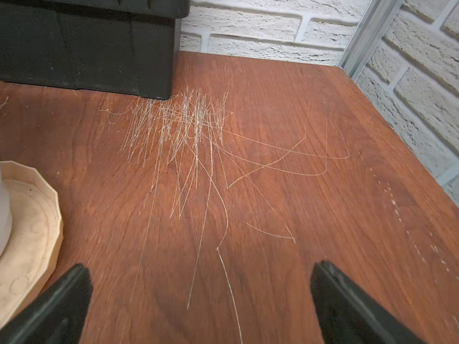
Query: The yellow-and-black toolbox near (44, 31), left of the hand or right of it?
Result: Left.
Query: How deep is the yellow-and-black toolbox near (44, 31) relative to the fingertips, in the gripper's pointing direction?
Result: Around 23.9 cm.
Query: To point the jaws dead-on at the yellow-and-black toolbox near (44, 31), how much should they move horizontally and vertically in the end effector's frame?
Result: Left 19.1 cm, then up 7.7 cm.
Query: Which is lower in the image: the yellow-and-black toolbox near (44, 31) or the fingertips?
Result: The fingertips.
